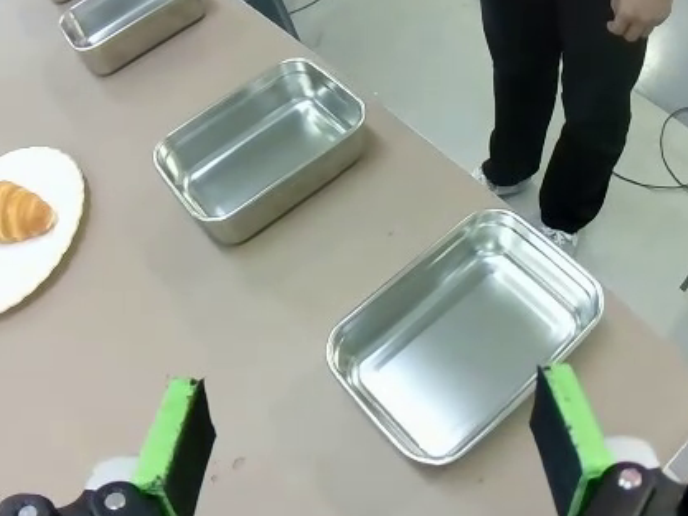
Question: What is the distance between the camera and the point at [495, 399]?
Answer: 429 mm.

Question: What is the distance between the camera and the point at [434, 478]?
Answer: 407 mm.

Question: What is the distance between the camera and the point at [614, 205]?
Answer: 1498 mm.

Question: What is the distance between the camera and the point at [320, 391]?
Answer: 455 mm.

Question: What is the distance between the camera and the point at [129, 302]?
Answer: 521 mm.

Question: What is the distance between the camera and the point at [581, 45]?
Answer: 906 mm.

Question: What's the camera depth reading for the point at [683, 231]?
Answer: That's 1425 mm.

